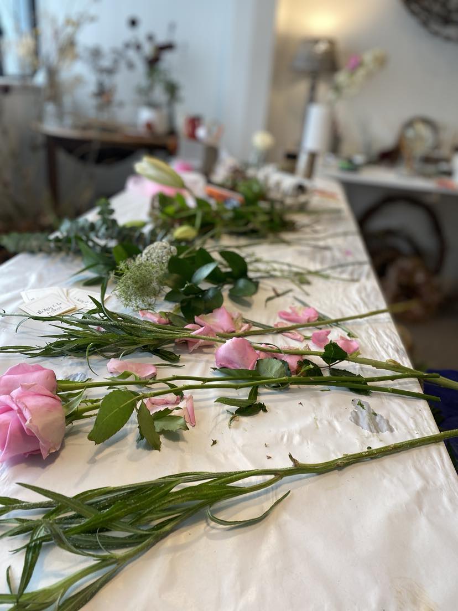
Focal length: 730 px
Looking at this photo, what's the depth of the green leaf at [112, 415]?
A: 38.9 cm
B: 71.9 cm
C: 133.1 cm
B
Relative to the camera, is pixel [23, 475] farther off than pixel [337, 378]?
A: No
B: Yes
A
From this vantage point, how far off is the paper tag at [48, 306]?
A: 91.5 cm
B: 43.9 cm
A
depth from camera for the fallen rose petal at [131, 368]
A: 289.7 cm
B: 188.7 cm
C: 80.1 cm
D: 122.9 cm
C
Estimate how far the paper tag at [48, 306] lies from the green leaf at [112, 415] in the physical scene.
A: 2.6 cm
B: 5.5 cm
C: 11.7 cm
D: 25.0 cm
D
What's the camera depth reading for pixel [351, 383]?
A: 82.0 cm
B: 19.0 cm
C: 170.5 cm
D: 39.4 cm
A
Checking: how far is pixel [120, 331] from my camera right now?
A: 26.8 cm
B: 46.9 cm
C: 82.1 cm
C
